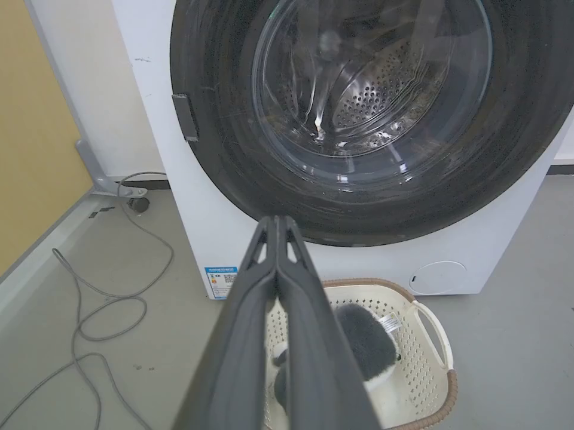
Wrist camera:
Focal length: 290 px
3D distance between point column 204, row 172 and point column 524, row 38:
42.9 centimetres
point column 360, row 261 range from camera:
59.1 centimetres
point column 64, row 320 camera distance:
71.0 centimetres
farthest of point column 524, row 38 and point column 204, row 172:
point column 204, row 172
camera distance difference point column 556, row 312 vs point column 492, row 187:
22.1 centimetres
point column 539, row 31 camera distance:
30.0 centimetres
